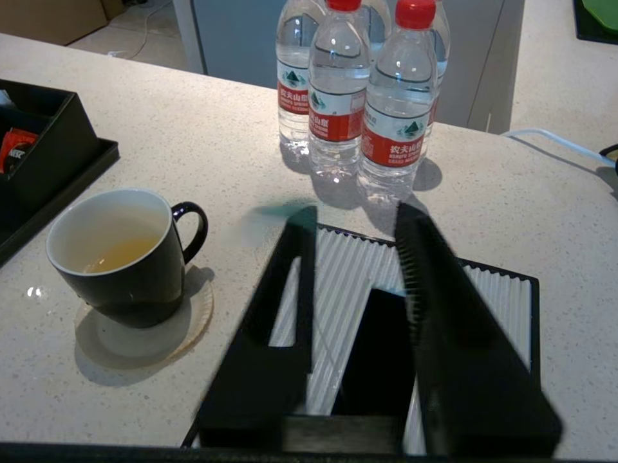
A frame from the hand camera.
* **nearer of the black tissue box located at [343, 283] and pixel [424, 168]:** the black tissue box located at [343, 283]
* **less depth (pixel [563, 242] vs pixel [25, 375]):** pixel [25, 375]
* **closer one (pixel [176, 421], pixel [338, 54]):** pixel [176, 421]
* **pixel [172, 313] range from camera:** 37.1 cm
